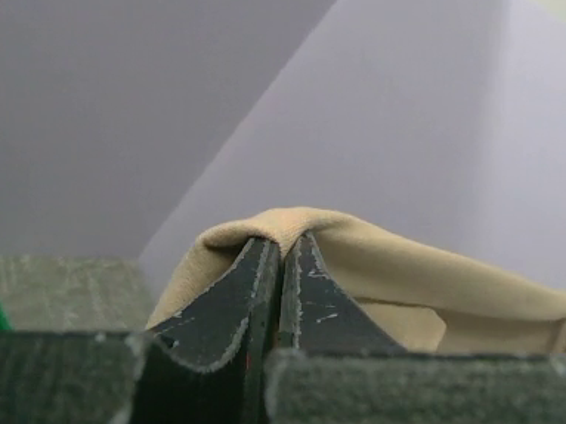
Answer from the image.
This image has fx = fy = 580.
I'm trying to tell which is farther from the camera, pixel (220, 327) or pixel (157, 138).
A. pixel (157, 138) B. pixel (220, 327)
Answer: A
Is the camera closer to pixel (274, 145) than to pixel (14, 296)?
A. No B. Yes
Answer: A
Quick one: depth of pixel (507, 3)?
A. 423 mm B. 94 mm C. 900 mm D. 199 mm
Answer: C
